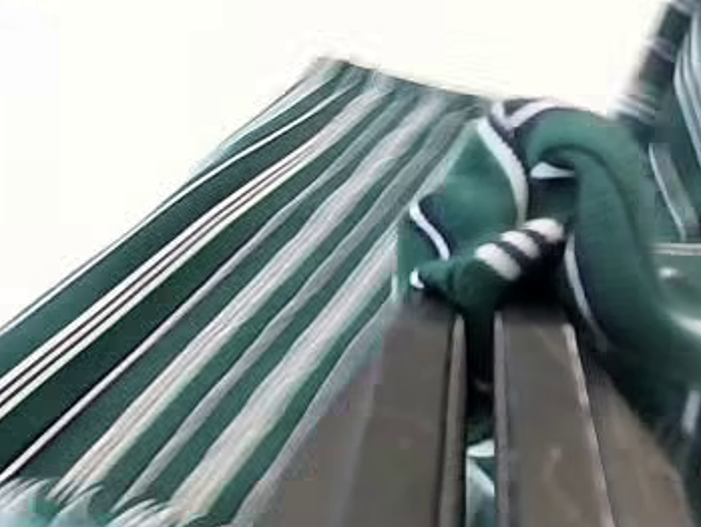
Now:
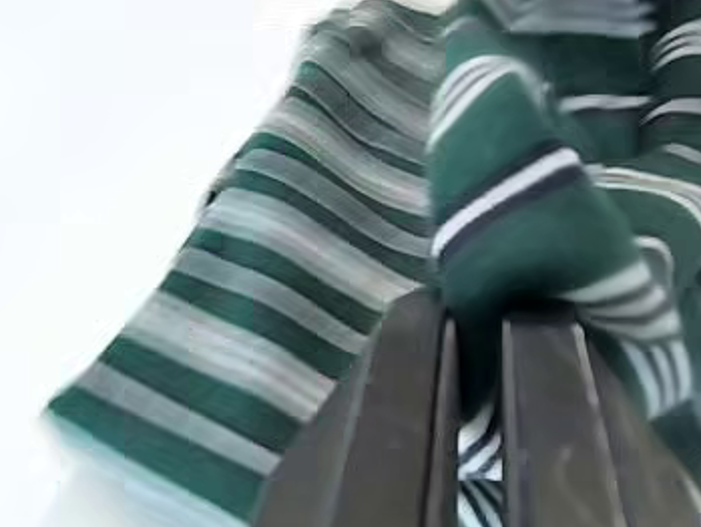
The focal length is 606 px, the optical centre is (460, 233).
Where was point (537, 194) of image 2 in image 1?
moved
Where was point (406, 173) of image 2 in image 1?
hidden
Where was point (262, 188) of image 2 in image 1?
moved
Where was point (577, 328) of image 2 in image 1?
on the gripper
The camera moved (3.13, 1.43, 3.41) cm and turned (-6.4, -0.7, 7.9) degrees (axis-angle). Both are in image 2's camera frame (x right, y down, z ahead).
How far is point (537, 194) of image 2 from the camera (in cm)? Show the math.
Same point in image 1: it moved, so can't triangulate
Depth by eye ≈ 8.1 cm
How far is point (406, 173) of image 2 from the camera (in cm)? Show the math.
Same point in image 1: hidden, so can't triangulate
Depth by eye ≈ 20.2 cm
